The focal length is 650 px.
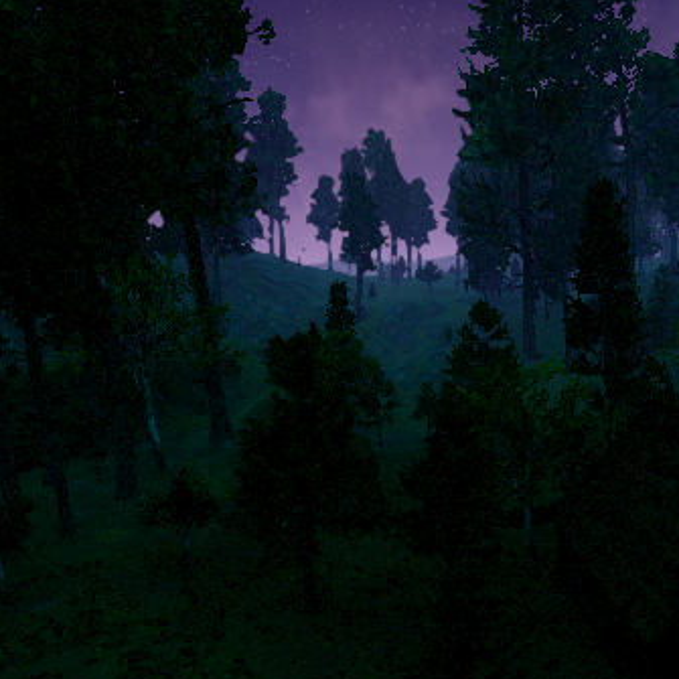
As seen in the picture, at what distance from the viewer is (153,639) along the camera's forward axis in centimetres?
2487

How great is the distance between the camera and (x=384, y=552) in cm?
3472

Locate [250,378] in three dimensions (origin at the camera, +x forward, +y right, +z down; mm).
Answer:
(78801, -9914, 5003)

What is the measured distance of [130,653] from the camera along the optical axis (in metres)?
23.8

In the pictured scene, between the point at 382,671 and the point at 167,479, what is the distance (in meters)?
32.2

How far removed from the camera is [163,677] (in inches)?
863

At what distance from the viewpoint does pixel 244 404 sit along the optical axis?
73.7 meters

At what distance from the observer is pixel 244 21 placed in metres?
54.0

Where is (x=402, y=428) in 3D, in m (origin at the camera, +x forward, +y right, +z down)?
(73.25, 7.36, 10.45)

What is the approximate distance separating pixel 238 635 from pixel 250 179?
122 feet

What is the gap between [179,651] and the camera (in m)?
23.7

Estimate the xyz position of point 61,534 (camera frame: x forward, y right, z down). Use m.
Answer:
(39.50, -15.62, 11.47)

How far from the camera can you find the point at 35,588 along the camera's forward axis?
32848 mm

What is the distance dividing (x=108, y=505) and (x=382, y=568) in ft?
69.1

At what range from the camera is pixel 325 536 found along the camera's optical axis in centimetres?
3749

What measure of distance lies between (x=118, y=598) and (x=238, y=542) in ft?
28.8
